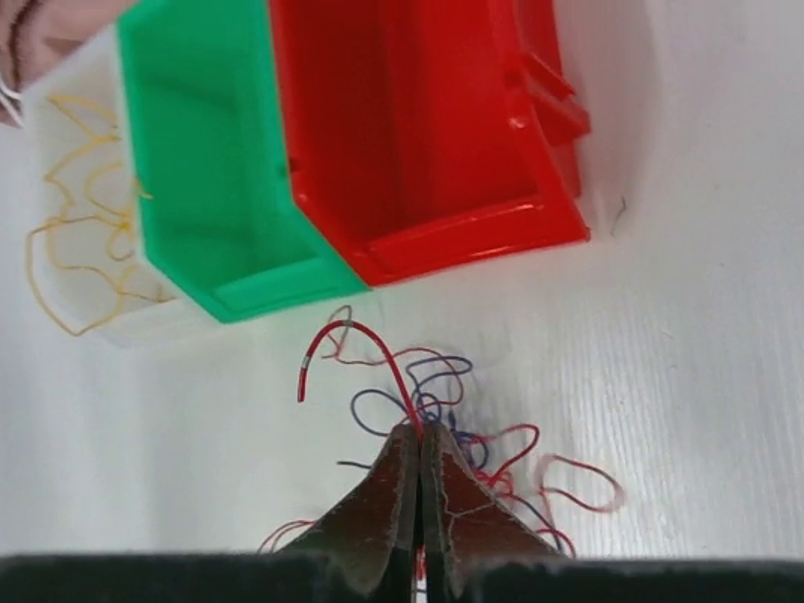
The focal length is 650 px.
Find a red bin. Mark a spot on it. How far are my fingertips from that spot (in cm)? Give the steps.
Where the fingertips would meet: at (419, 436), depth ≈ 15.0 cm
Red bin: at (436, 121), depth ≈ 34.3 cm
Ahead = object depth − fingertip depth = 34.3 − 15.0 = 19.3 cm
Right of the fingertips ≈ 0.7 cm
Down from the fingertips ≈ -14.5 cm
Distance = √(ahead² + right² + down²) = √(19.3² + 0.7² + (-14.5)²) = 24.2 cm
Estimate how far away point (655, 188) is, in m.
0.285
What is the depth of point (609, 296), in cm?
30.1
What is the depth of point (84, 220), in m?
0.452
